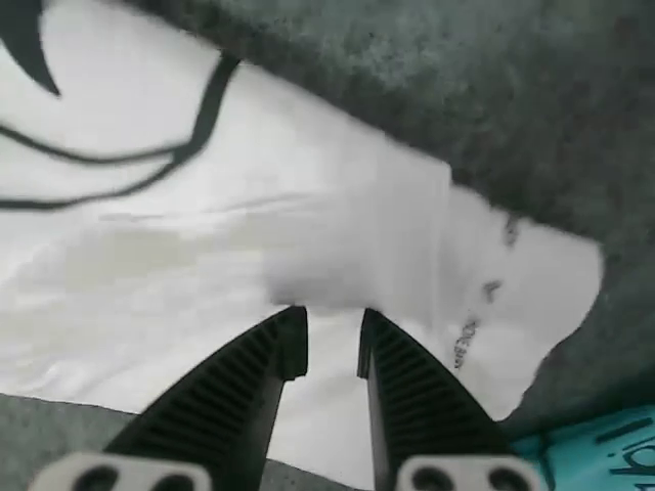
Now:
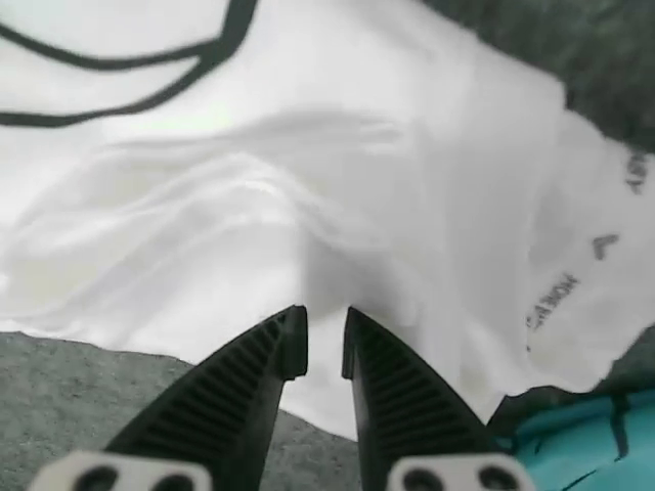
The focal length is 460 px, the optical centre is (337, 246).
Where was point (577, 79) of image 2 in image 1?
[470, 165]
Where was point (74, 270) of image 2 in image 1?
[51, 331]
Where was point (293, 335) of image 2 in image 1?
on the gripper
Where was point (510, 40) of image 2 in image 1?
[413, 137]
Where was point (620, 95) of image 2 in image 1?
[502, 177]
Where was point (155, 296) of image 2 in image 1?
[124, 353]
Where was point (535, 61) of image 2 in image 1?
[434, 153]
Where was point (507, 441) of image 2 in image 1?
hidden
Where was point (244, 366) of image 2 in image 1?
on the gripper
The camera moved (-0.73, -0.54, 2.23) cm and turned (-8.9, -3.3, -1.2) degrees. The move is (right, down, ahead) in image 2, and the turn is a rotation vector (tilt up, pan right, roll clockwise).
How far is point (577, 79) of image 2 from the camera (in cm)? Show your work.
Same point in image 1: (470, 165)
Lens distortion: small
Corrected for the turn = (470, 165) rotated by (8.9, 3.3, 1.2) degrees = (508, 90)
Shift in x = 508 - 577 = -69 px
Pixels from centre = 508 - 337 = 171 px
Depth = (focal length * move right - pixels from centre * move ahead) / shift = (460 * (-0.73) - 171 * 2.23) / (-69) = (-335.8 - 381.33) / (-69) = -717.13 / (-69) = 10.4 cm
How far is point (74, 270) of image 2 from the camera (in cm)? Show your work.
Same point in image 1: (51, 331)
Lens distortion: small
Corrected for the turn = (51, 331) rotated by (8.9, 3.3, 1.2) degrees = (90, 252)
Shift in y = 252 - 270 = -18 px
Pixels from centre = 252 - 246 = 6 px
Depth = (focal length * move down - pixels from centre * move ahead) / shift = (460 * (-0.54) - 6 * 2.23) / (-18) = (-248.4 - 13.38) / (-18) = -261.78 / (-18) = 14.5 cm
